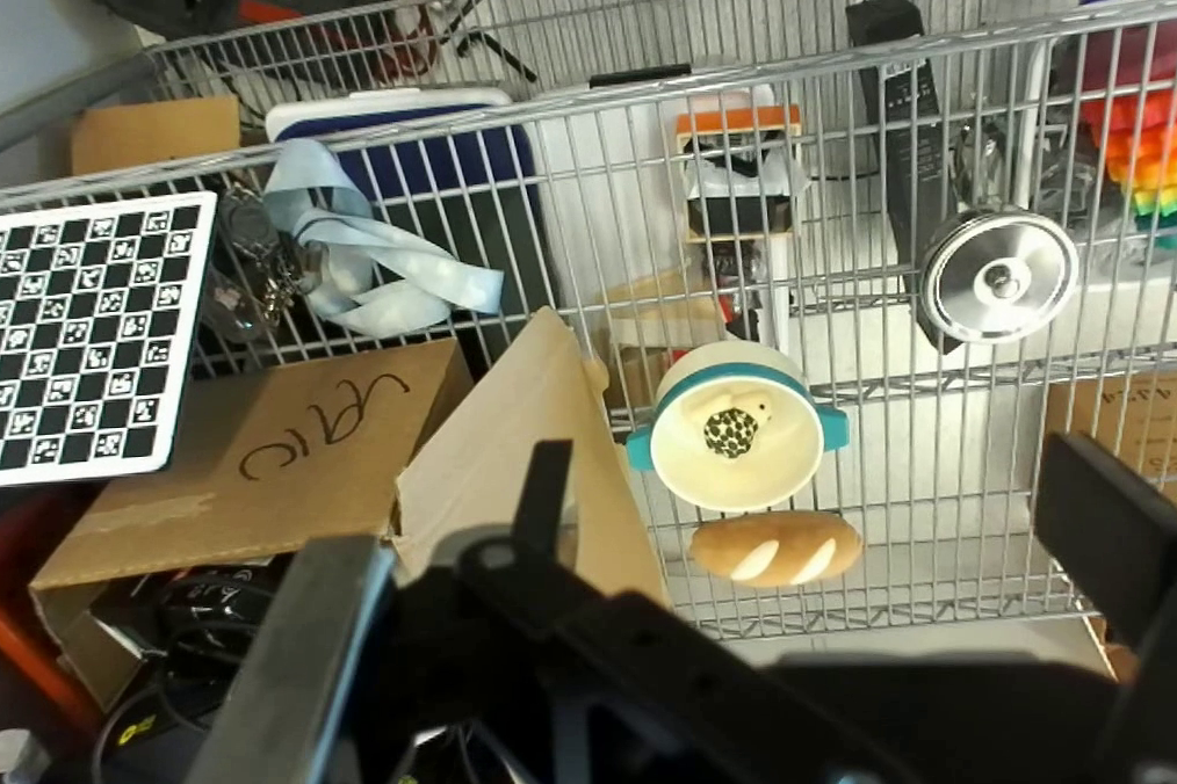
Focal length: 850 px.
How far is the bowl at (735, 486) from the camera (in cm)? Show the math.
Physical span: about 14.0 cm
Opposite edges: (692, 504), (790, 360)
Apparent span = sqrt((790 - 692)^2 + (504 - 360)^2) = 174 px
Distance from the camera = focal length * physical span / apparent span = 850 * 14.0 / 174 = 68.4 cm
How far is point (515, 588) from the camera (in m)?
0.108
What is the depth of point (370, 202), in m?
0.590
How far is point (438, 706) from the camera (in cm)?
11.4
